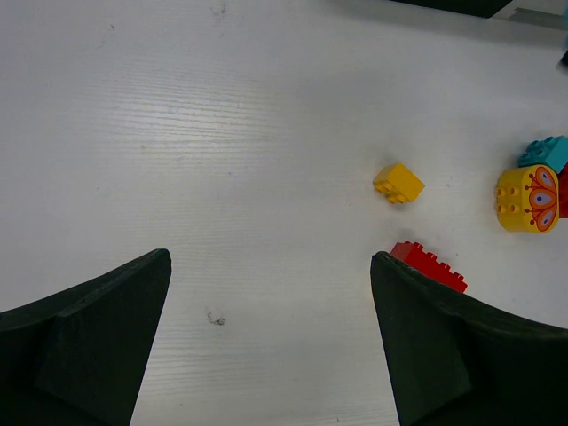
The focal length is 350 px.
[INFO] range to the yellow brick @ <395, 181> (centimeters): 29.3
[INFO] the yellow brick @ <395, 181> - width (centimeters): 3.8
